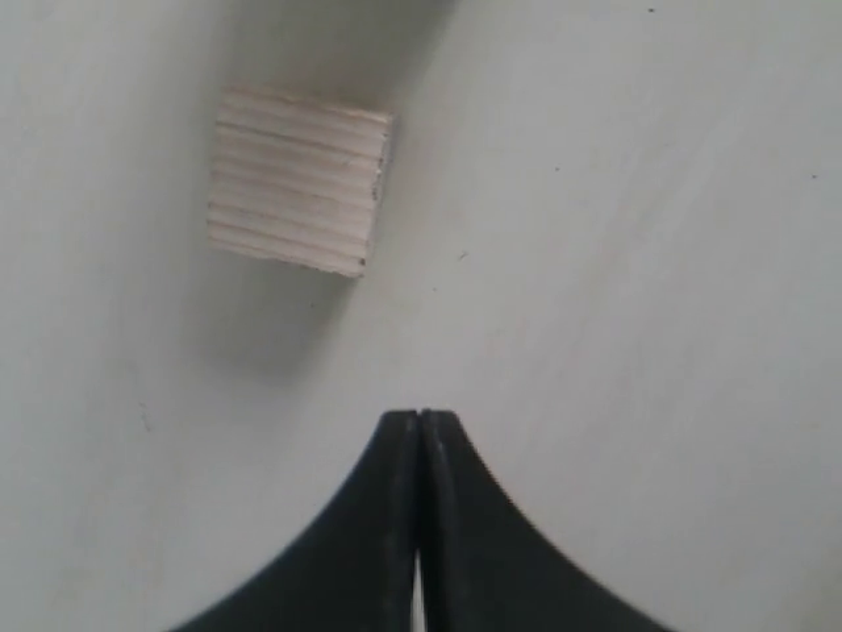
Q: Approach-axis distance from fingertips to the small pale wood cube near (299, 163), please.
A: Still 0.091m.
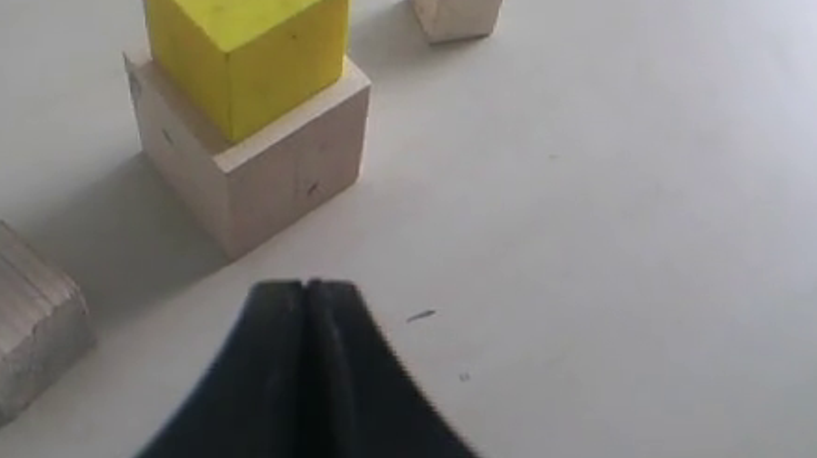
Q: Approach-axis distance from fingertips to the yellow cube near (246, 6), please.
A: Still 0.230m.
